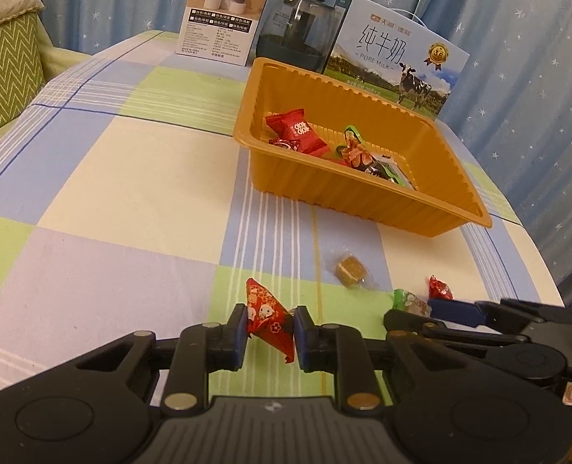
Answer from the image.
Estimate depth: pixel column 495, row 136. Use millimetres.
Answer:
760 millimetres
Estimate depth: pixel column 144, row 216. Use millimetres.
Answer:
226 millimetres
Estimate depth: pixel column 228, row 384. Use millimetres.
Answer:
165 millimetres
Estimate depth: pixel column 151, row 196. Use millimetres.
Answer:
242 millimetres
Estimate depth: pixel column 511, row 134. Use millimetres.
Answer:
730 millimetres
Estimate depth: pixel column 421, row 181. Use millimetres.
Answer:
394 millimetres
